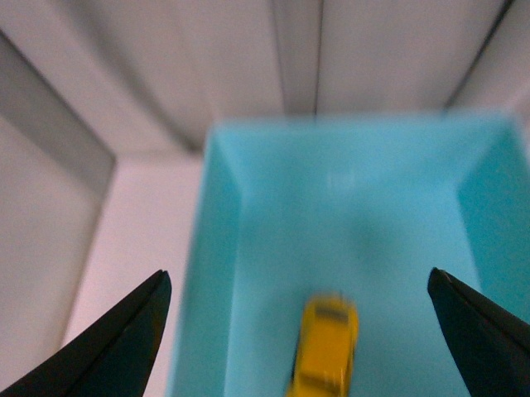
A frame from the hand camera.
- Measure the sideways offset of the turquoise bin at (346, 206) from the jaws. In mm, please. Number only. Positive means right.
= 78
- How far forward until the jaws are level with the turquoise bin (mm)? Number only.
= 224
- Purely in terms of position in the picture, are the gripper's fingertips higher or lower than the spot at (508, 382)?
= higher
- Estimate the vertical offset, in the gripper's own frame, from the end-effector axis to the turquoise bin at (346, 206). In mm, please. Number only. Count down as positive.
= 108
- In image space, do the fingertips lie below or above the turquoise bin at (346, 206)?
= below
